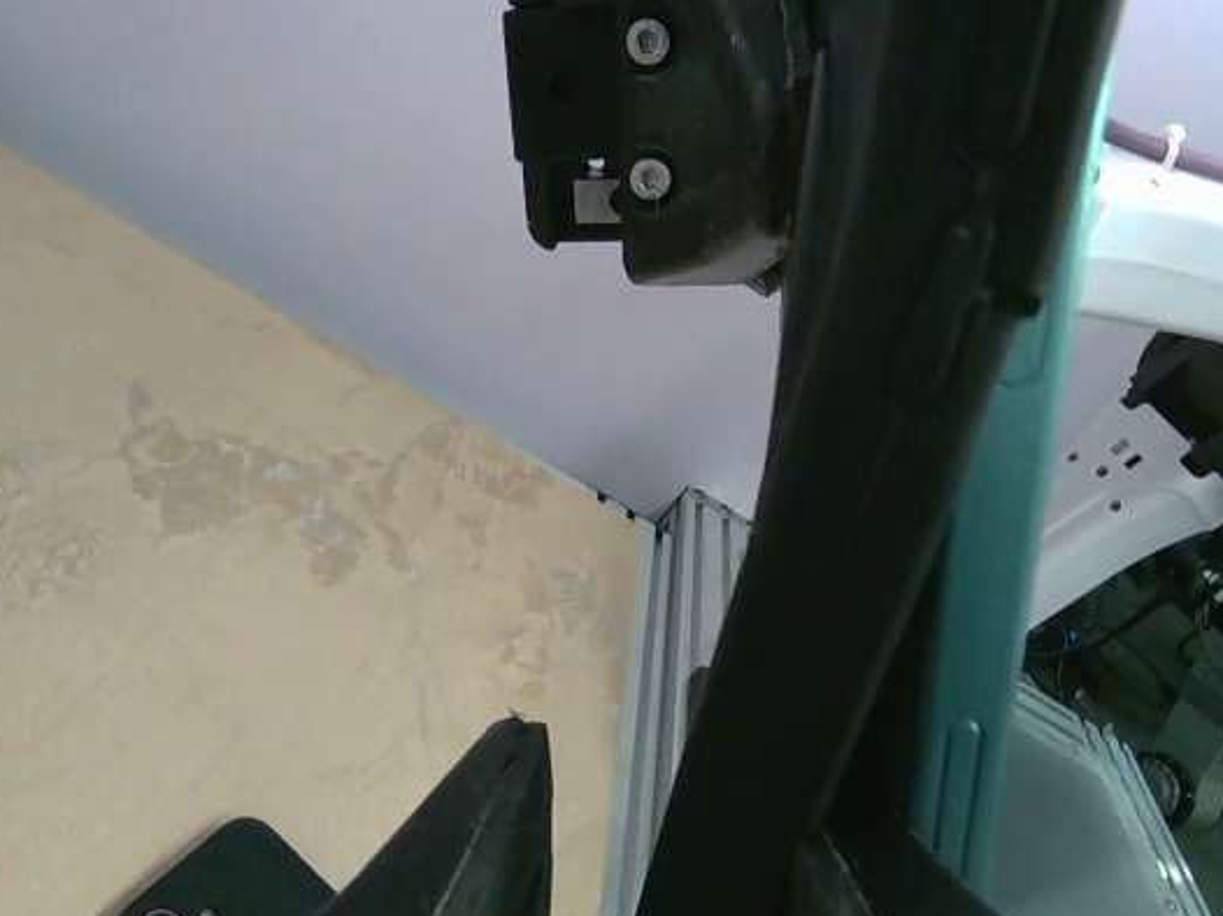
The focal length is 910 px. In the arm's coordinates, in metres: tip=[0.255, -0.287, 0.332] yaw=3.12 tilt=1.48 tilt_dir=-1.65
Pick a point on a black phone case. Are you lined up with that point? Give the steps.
Black phone case: pixel (245, 886)
Spot straight below the gripper: below the image
Error right in the image ≈ 0.002 m
Error up in the image ≈ 0.151 m
Image right, in the arm's axes = (cos(yaw), sin(yaw)) = (cos(3.12), sin(3.12)) = (-1.000, 0.022)
Image up, in the arm's axes = (-sin(yaw), cos(yaw)) = (-0.022, -1.000)
Move = error right × image right + error up × image up = 0.002 × (-1.000, 0.022) + 0.151 × (-0.022, -1.000) = (-0.005, -0.151) m
Target = tip + move = (0.255, -0.287) + (-0.005, -0.151) = (0.250, -0.438) m
Length of the move = √((-0.005)² + (-0.151)²) = 0.151 m
Lined up (within 0.02 m)? 0.151 ≥ 0.02, so no
